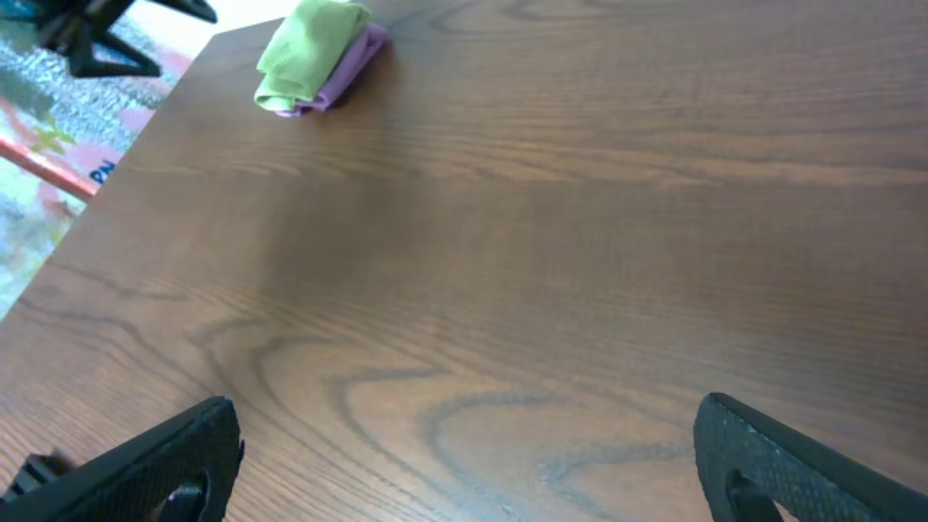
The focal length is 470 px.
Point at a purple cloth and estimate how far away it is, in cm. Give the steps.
Position in the image: (369, 42)
Endpoints: (294, 117), (385, 31)
Span in the image = √((385 - 294)² + (117 - 31)²) = 125 px
True span ≈ 17.0 cm
Distance from the camera = focal length × true span / span in the image = 470 × 17.0 / 125 = 63.9 cm
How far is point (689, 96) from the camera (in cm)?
38.6
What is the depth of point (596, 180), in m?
0.39
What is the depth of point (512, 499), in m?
0.30
